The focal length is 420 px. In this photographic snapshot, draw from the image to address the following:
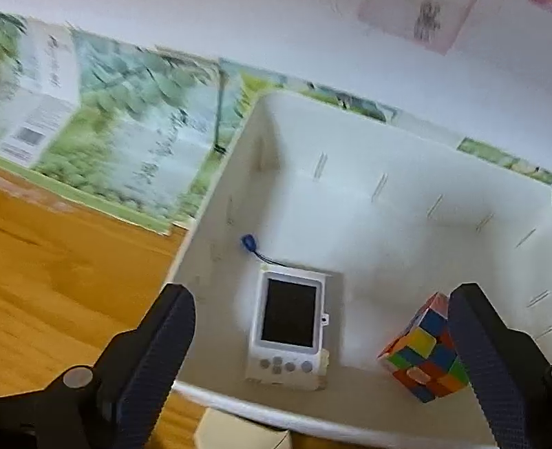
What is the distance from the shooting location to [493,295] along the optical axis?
36.7cm

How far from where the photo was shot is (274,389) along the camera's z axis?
29.0 centimetres

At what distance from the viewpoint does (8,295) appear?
288 millimetres

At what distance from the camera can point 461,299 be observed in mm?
103

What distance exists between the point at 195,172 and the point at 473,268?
28.3 centimetres

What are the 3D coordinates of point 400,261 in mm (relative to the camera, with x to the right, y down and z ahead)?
(112, 35, 372)

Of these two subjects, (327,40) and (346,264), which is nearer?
(327,40)

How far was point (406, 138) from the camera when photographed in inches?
13.42

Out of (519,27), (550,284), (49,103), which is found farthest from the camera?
(49,103)

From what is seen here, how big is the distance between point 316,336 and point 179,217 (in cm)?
15.5

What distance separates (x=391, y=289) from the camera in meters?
0.354

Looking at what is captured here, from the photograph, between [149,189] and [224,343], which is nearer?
[224,343]

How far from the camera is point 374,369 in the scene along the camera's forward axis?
31.1cm

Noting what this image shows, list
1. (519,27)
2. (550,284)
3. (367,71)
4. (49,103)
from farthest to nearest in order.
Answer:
(49,103), (550,284), (367,71), (519,27)

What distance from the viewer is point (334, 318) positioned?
1.085ft

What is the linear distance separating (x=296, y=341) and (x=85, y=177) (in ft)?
0.785

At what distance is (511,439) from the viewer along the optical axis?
6.9 centimetres

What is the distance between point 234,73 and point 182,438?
11.24 inches

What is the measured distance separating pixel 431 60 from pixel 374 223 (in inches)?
6.45

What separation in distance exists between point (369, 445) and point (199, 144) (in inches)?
12.06

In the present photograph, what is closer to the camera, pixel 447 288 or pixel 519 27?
pixel 519 27

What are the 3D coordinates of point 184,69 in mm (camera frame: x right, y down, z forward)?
(-82, -131, 342)

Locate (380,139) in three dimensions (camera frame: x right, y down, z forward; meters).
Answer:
(0.089, -0.072, 0.348)
